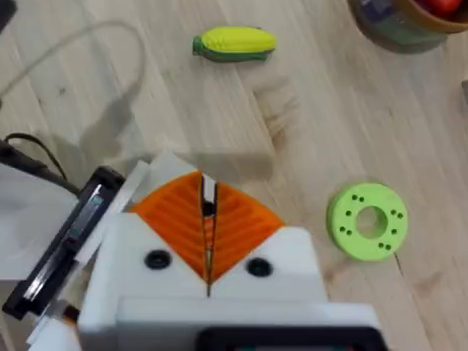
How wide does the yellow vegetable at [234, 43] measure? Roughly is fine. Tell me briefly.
Something like 4 centimeters.
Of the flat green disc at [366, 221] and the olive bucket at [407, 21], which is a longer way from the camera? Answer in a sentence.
The flat green disc is deeper.
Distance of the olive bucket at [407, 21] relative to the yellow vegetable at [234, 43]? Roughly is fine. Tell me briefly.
Close to 17 centimeters.
